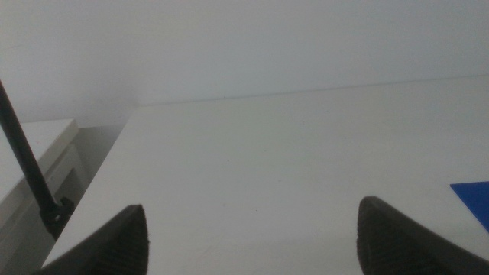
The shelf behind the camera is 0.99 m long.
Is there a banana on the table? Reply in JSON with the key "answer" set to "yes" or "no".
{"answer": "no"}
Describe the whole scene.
A mostly bare white tabletop stands in front of a plain, pale wall. A thin dark rod is at the left edge, and part of a flat blue item shows at the right edge. Two dark, blurry gripper fingers reach in from the bottom.
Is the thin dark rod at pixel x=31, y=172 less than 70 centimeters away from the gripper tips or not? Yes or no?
yes
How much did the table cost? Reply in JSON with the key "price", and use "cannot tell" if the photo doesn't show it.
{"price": "cannot tell"}
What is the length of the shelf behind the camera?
0.99 m
